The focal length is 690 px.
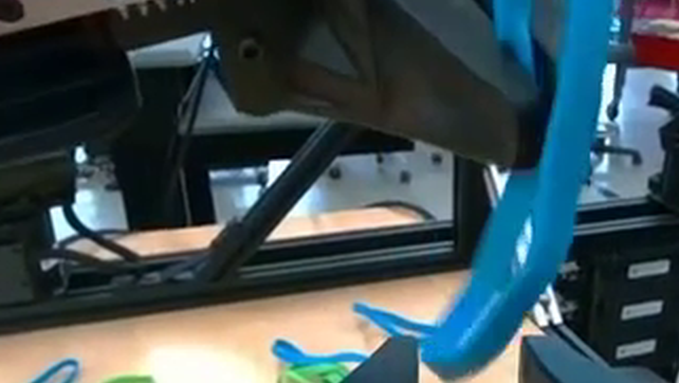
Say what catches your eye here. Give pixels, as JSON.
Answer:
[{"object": "blue rubber band", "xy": [542, 189]}]

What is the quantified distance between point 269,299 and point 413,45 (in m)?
0.461

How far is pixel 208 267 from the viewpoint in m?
0.537

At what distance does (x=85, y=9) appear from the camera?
0.475 feet

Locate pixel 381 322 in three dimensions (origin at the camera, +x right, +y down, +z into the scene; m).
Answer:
(0.031, 0.095, 0.487)

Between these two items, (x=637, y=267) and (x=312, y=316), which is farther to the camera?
(x=637, y=267)

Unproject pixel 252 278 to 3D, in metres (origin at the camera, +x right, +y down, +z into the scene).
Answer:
(-0.066, 0.069, 0.542)

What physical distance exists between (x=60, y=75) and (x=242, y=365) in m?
0.323

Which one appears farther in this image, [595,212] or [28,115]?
[595,212]

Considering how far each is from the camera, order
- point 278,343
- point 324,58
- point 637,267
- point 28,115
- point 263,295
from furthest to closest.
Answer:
1. point 637,267
2. point 263,295
3. point 278,343
4. point 28,115
5. point 324,58

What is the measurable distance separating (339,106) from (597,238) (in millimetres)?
523

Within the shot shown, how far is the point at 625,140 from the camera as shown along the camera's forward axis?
3.495 metres

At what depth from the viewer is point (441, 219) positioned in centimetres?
63.3

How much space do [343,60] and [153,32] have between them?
5.4cm

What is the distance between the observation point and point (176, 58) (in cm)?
84.1

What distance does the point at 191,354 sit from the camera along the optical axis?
46.7 cm

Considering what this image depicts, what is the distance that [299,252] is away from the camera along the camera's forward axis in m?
0.591

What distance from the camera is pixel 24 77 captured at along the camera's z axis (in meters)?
0.158
